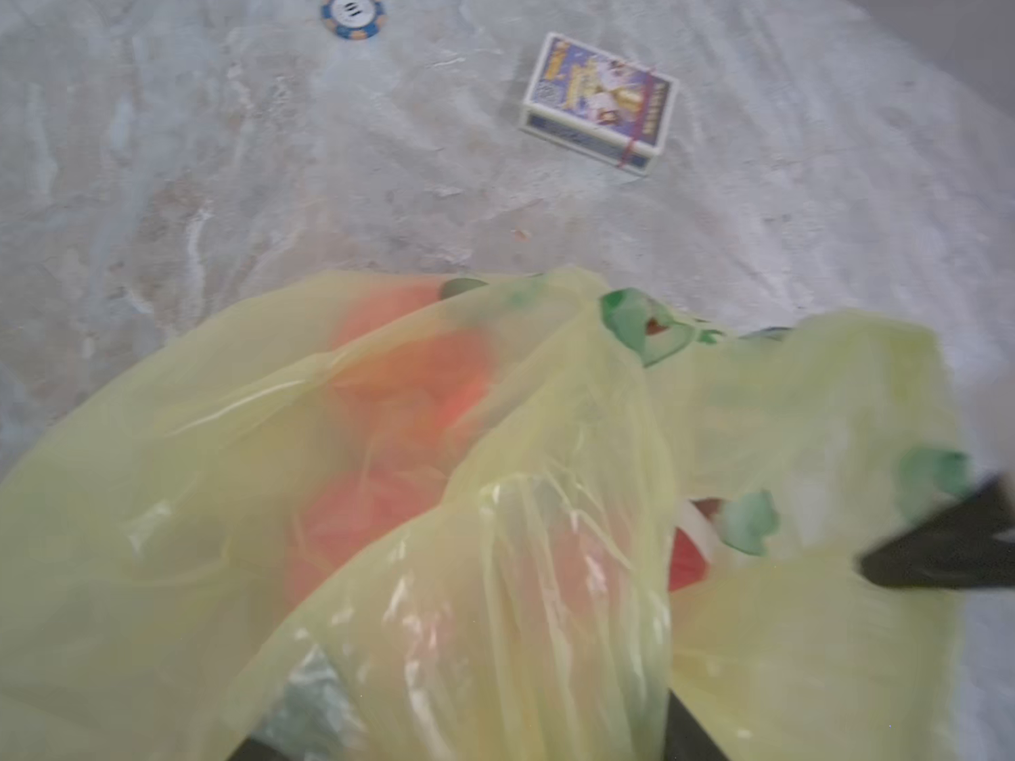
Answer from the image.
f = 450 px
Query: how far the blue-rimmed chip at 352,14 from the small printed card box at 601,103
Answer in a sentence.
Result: The small printed card box at 601,103 lies at a distance from the blue-rimmed chip at 352,14 of about 6.6 inches.
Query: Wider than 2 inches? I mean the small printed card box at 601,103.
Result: Yes.
